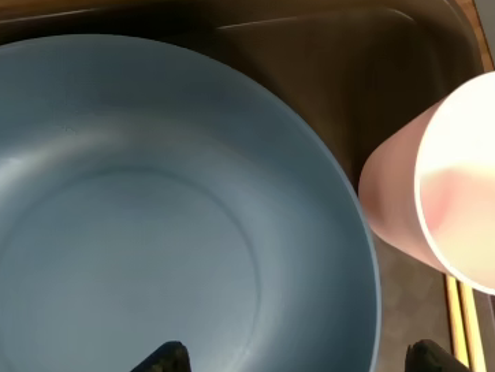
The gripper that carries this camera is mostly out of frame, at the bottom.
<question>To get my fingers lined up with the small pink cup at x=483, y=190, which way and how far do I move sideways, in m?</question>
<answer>right: 0.085</answer>
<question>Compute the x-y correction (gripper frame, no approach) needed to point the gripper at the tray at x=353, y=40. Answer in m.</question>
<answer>right: 0.028, up: 0.049</answer>
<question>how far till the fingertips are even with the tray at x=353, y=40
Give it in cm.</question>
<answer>16.9</answer>
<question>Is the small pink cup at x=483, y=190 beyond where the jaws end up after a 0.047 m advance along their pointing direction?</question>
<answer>Yes.</answer>
